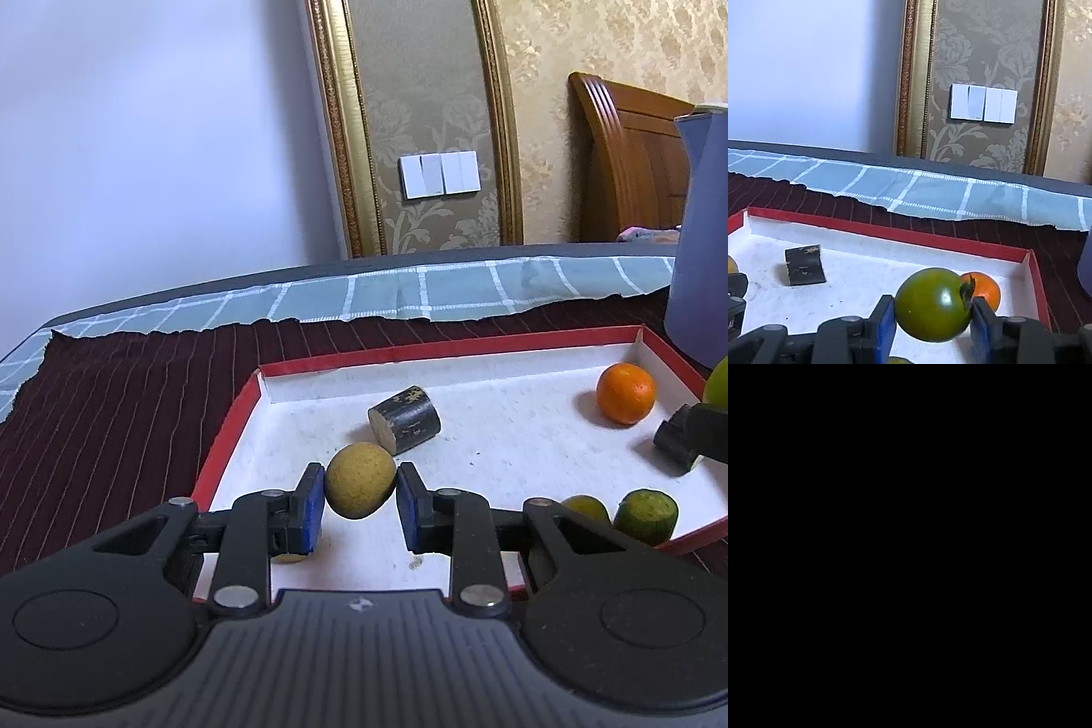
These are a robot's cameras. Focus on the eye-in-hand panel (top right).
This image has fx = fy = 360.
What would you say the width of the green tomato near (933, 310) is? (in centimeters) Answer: approx. 2.9 cm
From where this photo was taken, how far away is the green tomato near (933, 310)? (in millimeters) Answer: approx. 126 mm
